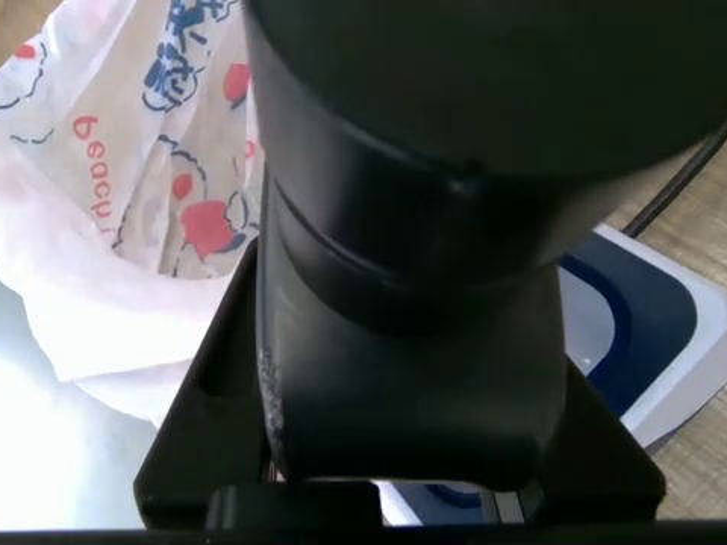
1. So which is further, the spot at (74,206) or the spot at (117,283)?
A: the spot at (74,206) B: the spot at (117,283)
A
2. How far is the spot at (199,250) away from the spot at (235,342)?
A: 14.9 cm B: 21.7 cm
B
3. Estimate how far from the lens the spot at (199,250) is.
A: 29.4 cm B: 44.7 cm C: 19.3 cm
A
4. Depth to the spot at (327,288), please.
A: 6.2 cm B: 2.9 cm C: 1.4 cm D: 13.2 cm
A
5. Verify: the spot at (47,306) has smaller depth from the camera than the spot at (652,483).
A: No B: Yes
A
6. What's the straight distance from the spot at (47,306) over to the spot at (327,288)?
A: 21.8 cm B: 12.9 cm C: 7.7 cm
A
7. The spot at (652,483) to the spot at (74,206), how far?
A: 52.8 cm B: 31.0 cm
B
